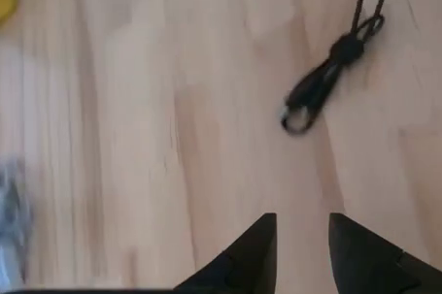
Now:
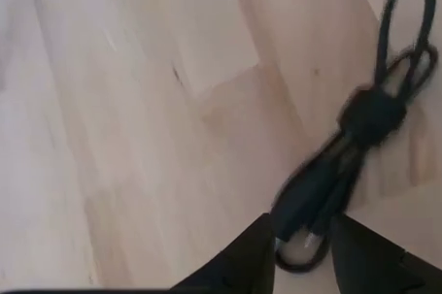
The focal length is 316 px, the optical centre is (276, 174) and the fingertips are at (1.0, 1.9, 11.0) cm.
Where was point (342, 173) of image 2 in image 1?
[326, 81]
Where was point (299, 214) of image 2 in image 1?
[300, 99]
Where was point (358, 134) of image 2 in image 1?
[338, 59]
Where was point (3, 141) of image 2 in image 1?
[126, 55]
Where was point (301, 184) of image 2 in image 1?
[304, 84]
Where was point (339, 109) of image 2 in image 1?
[330, 45]
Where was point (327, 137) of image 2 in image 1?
[322, 60]
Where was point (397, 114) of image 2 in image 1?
[359, 49]
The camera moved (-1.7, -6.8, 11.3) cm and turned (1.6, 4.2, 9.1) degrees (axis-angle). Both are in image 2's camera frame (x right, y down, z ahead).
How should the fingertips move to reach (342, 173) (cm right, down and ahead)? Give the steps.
Match in image 1: (326, 81)
Lens distortion: small
Without the rotation = (326, 81) rotated by (-1.6, -4.2, -9.1) degrees = (288, 86)
Parallax in y = 86 - 173 = -87 px
Pixels from centre = 86 - 174 = -88 px
Depth = (focal length * move down - pixels from centre * move ahead) / parallax = (316 * (-6.8) - (-88) * 11.3) / (-87) = (-2148.8 - (-994.4)) / (-87) = -1154.4 / (-87) = 13.3 cm
Right of the camera = (x - centre x) * depth / focal length = (342 - 276) * 13.3 / 316 = 2.8 cm
Down from the camera = (y - centre y) * depth / focal length = (173 - 174) * 13.3 / 316 = 0.0 cm
From the fingertips = (right, down, depth) - fingertips = (2.8, 0.0, 13.3) - (1.0, 1.9, 11.0) = (1.8, -1.9, 2.3) cm
If I closed now, would that point be between the fingertips? no
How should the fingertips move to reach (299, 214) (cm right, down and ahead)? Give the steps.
Match in image 1: (300, 99)
Lens distortion: small
Without the rotation = (300, 99) rotated by (-1.6, -4.2, -9.1) degrees = (265, 107)
Parallax in y = 107 - 214 = -107 px
Pixels from centre = 107 - 174 = -67 px
Depth = (focal length * move down - pixels from centre * move ahead) / parallax = (316 * (-6.8) - (-67) * 11.3) / (-107) = (-2148.8 - (-757.1)) / (-107) = -1391.7 / (-107) = 13.0 cm
Right of the camera = (x - centre x) * depth / focal length = (299 - 276) * 13.0 / 316 = 0.9 cm
Down from the camera = (y - centre y) * depth / focal length = (214 - 174) * 13.0 / 316 = 1.6 cm
From the fingertips = (right, down, depth) - fingertips = (0.9, 1.6, 13.0) - (1.0, 1.9, 11.0) = (-0.1, -0.3, 2.0) cm
If I closed now, would that point be between the fingertips? no
